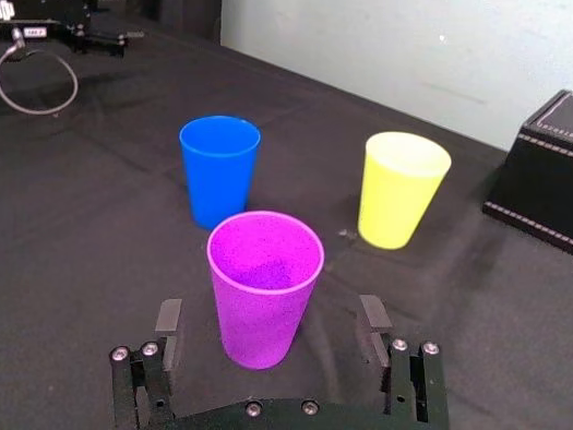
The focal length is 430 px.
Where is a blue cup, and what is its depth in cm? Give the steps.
Pixel: (218, 168)
Opposite edges: (186, 176), (255, 165)
Apparent size = √((255 − 186)² + (176 − 165)²) = 70 px
Real size ≈ 5.5 cm
Distance = focal length × real size ÷ apparent size = 430 × 5.5 ÷ 70 = 33.8 cm
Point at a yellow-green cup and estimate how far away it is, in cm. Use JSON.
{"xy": [404, 188], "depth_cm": 31.5}
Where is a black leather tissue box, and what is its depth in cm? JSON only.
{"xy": [550, 179], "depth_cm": 35.6}
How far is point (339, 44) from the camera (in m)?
0.913
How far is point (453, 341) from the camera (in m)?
0.288
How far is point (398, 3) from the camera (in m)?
0.793
